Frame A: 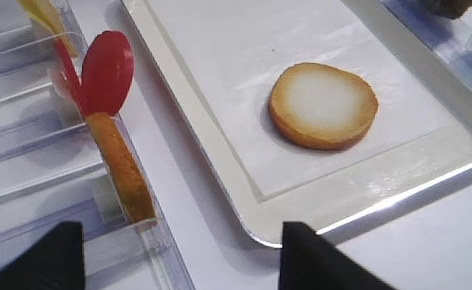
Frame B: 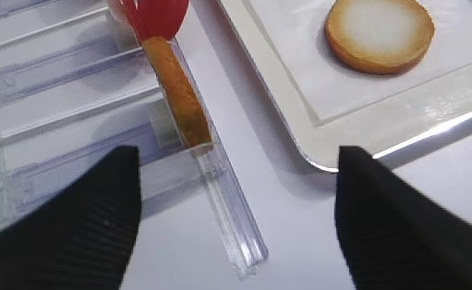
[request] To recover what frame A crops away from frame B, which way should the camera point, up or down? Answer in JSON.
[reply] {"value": "down"}
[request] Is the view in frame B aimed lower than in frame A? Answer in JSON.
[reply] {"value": "yes"}
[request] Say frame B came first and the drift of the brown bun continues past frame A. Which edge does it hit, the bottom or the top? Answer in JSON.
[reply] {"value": "the bottom"}
